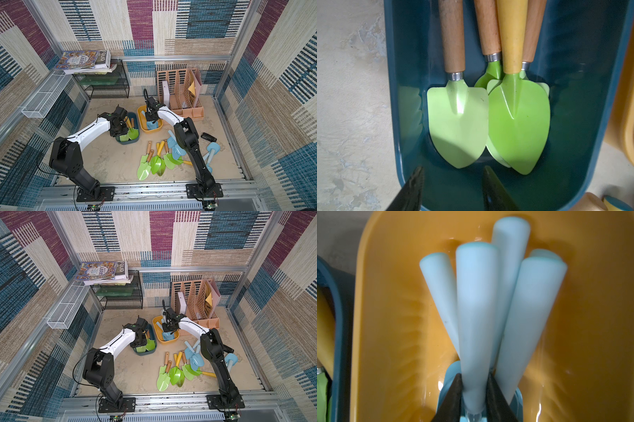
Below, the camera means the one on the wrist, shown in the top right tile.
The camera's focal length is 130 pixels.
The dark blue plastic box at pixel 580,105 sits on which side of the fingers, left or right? right
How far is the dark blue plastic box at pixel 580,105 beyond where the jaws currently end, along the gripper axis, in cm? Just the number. 3.8
